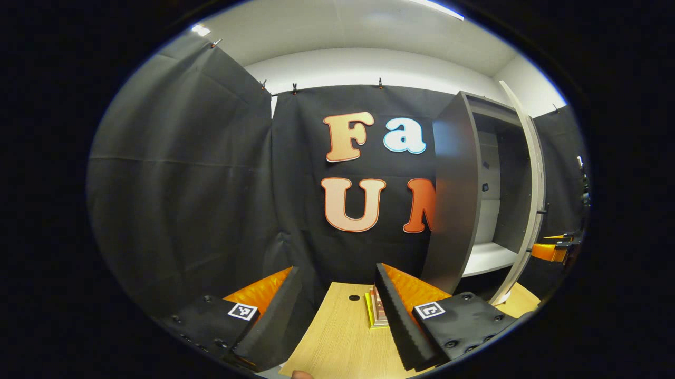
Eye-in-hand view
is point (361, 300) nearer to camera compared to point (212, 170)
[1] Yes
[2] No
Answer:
[2] No
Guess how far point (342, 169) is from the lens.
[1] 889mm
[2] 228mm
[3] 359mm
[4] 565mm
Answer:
[1] 889mm
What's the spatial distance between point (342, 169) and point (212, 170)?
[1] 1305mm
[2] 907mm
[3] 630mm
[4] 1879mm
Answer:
[3] 630mm
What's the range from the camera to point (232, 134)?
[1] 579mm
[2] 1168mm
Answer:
[1] 579mm
